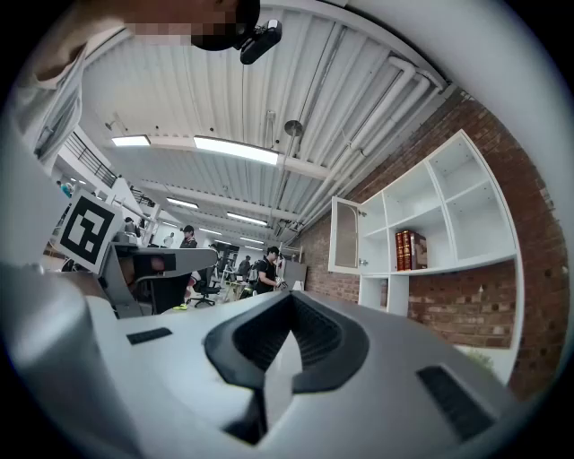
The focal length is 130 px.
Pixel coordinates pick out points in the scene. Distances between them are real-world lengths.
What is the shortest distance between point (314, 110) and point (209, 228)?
4.92 meters

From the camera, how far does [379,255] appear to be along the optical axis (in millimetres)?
1065

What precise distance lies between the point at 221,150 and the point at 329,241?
225.4cm

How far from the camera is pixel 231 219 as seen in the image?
4432 millimetres

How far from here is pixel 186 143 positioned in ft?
5.62

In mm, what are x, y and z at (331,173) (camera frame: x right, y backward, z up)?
(564, -1741, 702)

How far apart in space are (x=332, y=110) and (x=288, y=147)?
72.0cm

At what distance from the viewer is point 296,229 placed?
13.216ft

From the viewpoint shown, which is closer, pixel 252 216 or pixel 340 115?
pixel 340 115

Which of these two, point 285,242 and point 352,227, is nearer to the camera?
point 352,227

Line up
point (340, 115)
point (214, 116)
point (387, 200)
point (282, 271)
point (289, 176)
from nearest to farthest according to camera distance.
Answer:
1. point (387, 200)
2. point (340, 115)
3. point (214, 116)
4. point (289, 176)
5. point (282, 271)

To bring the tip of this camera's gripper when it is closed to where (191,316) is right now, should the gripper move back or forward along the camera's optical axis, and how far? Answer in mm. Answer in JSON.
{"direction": "back", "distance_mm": 51}

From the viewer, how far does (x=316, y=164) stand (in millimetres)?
2096

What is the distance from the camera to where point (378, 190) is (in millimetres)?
1397

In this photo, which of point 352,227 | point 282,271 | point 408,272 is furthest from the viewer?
point 282,271

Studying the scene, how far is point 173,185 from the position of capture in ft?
11.10

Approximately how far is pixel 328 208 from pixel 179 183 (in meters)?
4.15

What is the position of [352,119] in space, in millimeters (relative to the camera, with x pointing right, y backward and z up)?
(750, -1291, 1257)

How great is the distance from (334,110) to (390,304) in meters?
1.92

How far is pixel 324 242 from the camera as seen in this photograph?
2.61 meters

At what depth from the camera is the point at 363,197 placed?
1658 millimetres

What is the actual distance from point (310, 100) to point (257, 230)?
3.92 metres

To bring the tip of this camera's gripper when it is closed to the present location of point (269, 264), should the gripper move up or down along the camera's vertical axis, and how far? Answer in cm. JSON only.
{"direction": "down", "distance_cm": 65.4}

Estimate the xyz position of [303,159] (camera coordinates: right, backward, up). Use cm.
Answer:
(21.9, -205.1, 106.0)

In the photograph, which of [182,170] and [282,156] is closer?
[282,156]

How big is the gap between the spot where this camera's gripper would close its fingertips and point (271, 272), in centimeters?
236.0

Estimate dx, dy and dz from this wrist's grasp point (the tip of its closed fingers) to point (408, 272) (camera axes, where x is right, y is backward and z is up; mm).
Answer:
(680, -495, -215)
